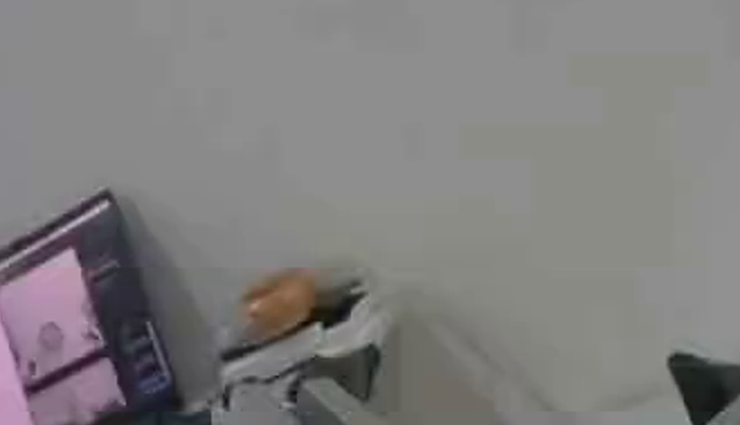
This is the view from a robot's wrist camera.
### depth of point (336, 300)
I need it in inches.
about 30.5 inches

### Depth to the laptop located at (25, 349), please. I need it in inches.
about 36.1 inches

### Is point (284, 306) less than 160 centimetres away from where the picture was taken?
yep

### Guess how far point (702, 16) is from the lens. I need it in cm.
about 61.0 centimetres

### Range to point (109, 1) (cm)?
about 81.7 centimetres

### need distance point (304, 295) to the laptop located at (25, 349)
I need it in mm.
about 369 millimetres

